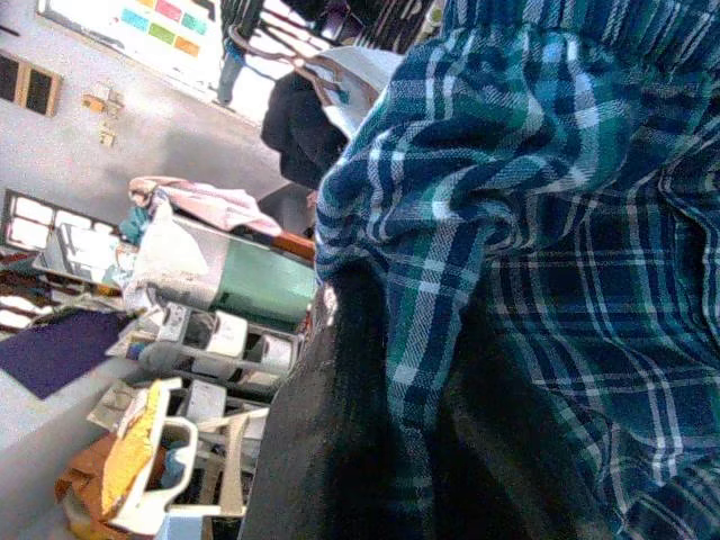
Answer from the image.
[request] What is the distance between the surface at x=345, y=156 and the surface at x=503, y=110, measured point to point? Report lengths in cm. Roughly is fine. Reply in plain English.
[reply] The distance of the surface at x=345, y=156 from the surface at x=503, y=110 is about 3 centimeters.
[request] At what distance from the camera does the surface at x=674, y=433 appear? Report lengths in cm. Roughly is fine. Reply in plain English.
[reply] Along the camera's viewing axis, the surface at x=674, y=433 is 9 centimeters out.
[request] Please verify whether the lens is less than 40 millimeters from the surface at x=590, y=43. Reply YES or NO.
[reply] NO
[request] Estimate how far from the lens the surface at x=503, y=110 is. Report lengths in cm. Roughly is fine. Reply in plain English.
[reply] The surface at x=503, y=110 sits 7 centimeters from the camera.
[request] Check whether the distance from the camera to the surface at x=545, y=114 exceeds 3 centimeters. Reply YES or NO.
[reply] YES
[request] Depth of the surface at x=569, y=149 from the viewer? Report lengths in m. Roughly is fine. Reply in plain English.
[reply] The camera is separated from the surface at x=569, y=149 by 0.07 meters.
